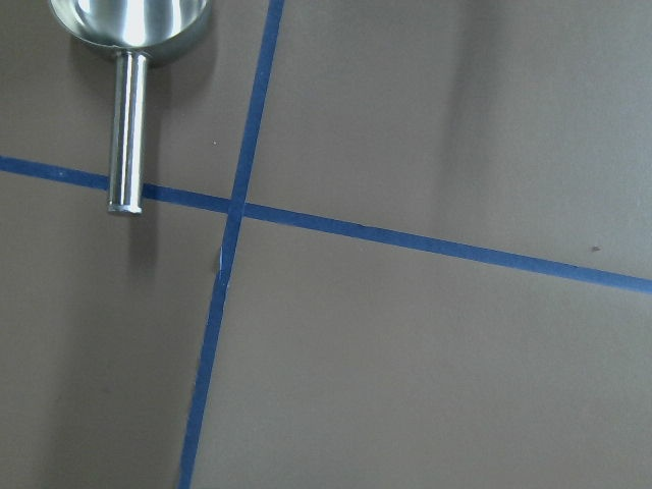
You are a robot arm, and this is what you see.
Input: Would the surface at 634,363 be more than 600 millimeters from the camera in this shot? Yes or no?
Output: no
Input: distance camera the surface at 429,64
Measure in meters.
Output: Somewhere near 0.332 meters.
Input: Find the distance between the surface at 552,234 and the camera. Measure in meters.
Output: About 0.338 meters.
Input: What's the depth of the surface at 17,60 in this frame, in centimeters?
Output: Roughly 31.2 centimeters.
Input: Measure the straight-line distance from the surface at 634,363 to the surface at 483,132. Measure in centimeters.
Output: It comes to 20.1 centimeters.
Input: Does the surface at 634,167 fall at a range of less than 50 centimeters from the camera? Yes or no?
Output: yes
